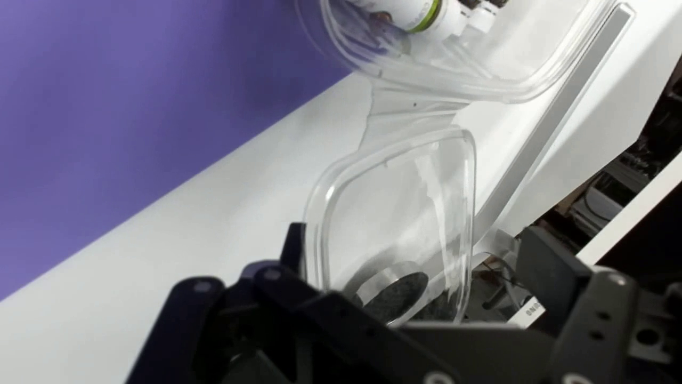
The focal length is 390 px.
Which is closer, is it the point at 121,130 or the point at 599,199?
the point at 121,130

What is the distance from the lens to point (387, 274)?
357 millimetres

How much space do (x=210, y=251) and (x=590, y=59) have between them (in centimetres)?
36.1

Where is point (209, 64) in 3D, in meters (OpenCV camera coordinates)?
(-0.058, -0.056, 0.170)

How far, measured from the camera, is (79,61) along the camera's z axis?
14.3 cm

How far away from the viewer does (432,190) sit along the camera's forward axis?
0.36m

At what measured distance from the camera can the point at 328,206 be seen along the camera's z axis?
0.29 metres

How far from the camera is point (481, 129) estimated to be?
0.34 m

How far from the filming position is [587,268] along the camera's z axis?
12.7cm

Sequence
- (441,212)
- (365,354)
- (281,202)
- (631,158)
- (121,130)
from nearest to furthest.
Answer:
(365,354), (121,130), (281,202), (441,212), (631,158)

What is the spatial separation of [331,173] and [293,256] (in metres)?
0.14

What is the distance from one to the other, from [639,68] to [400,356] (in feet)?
1.72

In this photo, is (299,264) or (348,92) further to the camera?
(348,92)

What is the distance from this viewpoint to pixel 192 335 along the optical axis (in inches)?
3.50

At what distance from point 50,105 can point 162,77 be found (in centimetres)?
4.1

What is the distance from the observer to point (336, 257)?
0.34 meters

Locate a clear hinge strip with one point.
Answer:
[415,115]

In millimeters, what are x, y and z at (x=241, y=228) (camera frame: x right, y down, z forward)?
(-65, 22, 251)
